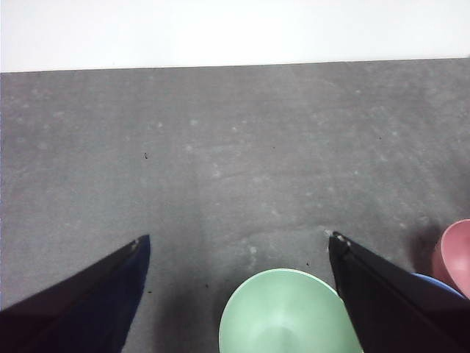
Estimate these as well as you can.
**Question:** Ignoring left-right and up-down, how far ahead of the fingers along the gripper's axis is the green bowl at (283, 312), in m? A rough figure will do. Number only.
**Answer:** 0.22

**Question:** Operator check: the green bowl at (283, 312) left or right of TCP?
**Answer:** right

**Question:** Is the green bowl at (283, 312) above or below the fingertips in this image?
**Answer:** below

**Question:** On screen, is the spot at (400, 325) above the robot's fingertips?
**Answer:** no

